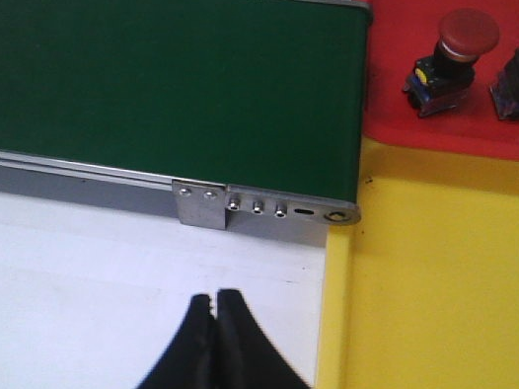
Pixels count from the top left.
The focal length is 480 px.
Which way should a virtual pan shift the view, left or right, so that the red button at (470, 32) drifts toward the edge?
left

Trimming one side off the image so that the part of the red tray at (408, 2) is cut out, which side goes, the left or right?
right

